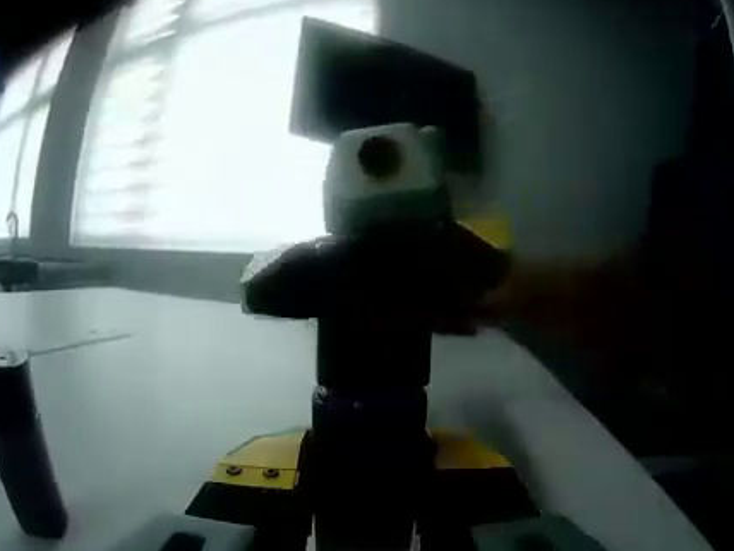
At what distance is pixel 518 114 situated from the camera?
1060mm

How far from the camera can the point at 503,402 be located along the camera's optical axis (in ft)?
1.095

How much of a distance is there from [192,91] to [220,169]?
476 mm

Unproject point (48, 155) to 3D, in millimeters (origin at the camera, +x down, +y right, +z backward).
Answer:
(-874, -2242, -1716)

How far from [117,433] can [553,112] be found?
1.338 m

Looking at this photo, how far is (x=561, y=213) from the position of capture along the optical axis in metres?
1.029

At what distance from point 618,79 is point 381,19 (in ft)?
3.071

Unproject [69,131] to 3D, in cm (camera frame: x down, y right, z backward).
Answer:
(-97.5, -195.4, -165.0)

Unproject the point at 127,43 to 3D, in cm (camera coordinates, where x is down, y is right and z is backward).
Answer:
(-144.8, -145.0, -152.5)

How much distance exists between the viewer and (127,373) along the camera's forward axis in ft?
1.119

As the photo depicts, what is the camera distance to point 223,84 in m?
1.361

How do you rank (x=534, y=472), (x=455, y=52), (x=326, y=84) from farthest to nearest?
(x=455, y=52) → (x=326, y=84) → (x=534, y=472)

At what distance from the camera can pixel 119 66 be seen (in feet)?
5.038

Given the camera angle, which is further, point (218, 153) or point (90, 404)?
point (218, 153)

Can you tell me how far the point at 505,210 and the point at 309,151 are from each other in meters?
0.717

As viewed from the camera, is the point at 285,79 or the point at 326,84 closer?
the point at 326,84

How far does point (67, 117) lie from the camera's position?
1.661 m

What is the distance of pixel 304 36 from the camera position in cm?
84.6

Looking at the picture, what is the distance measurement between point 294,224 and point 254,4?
115.7 cm

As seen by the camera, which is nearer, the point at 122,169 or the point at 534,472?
the point at 534,472

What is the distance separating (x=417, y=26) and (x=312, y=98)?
64.3 cm

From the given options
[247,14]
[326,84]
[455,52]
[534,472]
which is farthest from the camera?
[247,14]

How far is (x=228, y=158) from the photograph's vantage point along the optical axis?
53.20 inches
